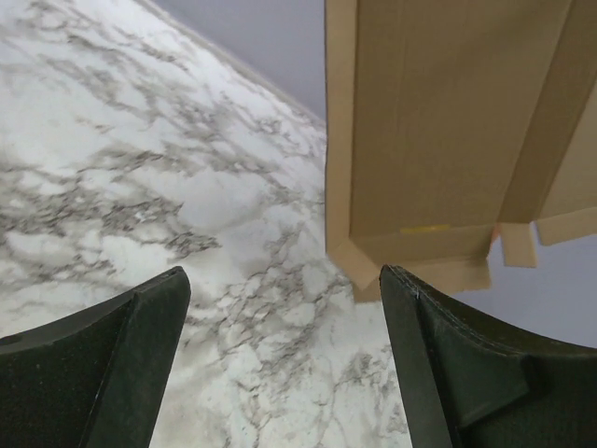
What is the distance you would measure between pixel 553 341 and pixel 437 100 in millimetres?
197

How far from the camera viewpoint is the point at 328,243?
0.947ft

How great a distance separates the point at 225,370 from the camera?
312mm

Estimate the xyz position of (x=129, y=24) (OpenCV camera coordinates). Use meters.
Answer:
(-0.198, -0.234, 0.415)

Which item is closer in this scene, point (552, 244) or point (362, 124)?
point (362, 124)

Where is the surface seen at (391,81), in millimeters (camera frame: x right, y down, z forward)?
(55, -90, 223)

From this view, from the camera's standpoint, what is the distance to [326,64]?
20.5cm

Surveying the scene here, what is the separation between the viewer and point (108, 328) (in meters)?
0.086

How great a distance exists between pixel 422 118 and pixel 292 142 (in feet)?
1.441

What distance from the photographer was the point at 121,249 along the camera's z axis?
28.1 cm

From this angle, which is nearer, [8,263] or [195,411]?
[8,263]

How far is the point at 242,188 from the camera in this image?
45.9cm

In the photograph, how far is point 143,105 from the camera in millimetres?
374

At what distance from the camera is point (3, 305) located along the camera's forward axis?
204 mm

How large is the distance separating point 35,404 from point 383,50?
8.69 inches

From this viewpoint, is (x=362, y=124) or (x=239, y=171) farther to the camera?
(x=239, y=171)

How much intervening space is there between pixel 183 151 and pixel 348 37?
0.249 metres
